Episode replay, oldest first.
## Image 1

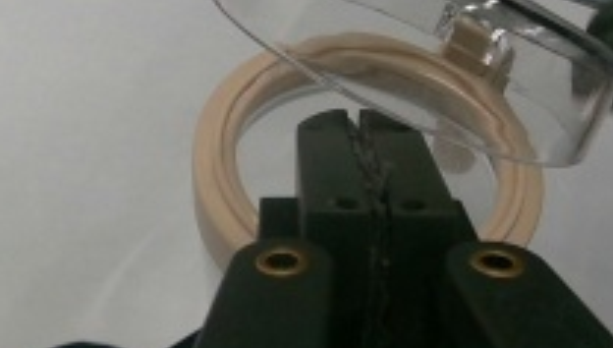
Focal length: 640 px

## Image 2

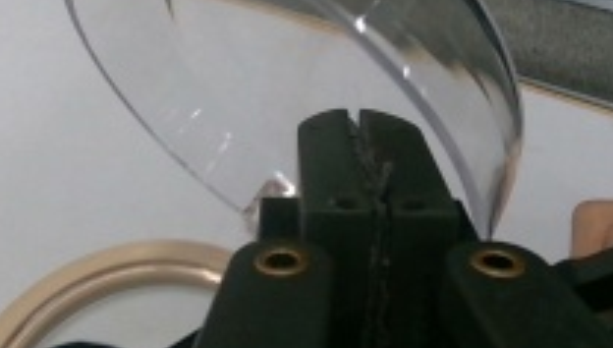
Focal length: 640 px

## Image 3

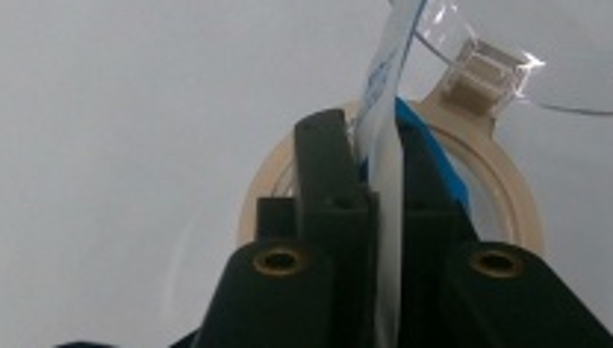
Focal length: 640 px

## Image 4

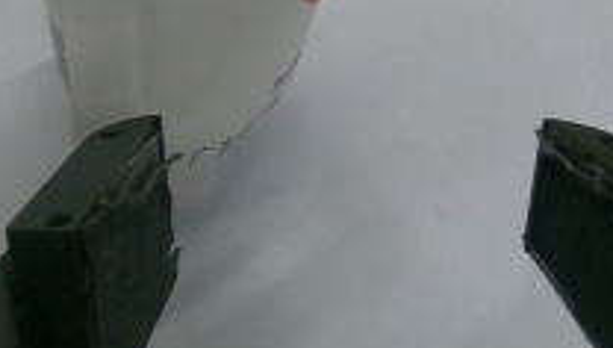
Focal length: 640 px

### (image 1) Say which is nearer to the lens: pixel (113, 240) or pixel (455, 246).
pixel (455, 246)

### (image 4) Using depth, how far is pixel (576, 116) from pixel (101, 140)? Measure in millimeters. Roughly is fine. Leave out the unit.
147

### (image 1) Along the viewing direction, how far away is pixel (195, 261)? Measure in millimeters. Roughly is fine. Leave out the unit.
231

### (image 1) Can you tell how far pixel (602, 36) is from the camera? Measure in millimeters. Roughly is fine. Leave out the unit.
146

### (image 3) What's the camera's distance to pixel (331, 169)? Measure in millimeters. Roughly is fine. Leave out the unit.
101

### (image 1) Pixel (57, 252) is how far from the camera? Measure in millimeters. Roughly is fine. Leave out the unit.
229

